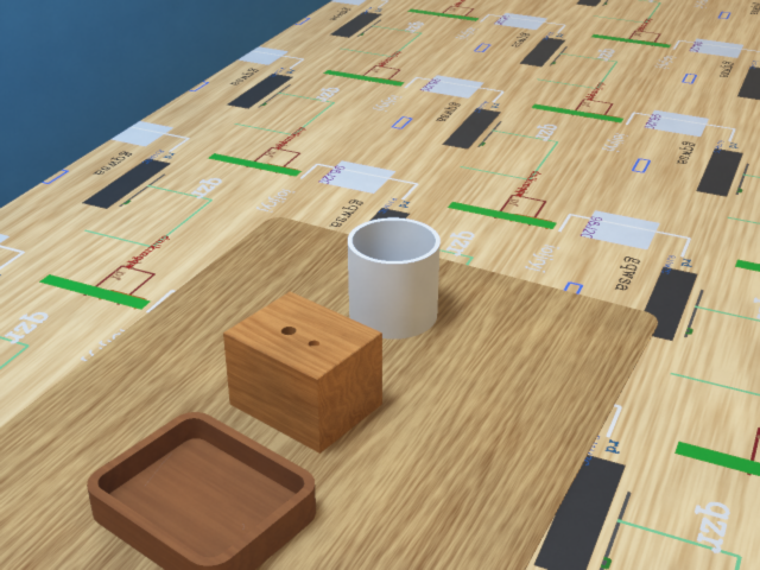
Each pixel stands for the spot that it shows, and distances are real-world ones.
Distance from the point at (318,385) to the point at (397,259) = 16.8 centimeters
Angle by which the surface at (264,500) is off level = 0 deg
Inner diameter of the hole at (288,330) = 0.8 centimeters
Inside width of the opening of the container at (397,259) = 5.2 centimeters
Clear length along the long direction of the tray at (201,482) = 8.5 centimeters
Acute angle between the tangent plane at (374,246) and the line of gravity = 0 deg
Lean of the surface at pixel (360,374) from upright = 0 deg
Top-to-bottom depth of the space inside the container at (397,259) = 5.3 centimeters
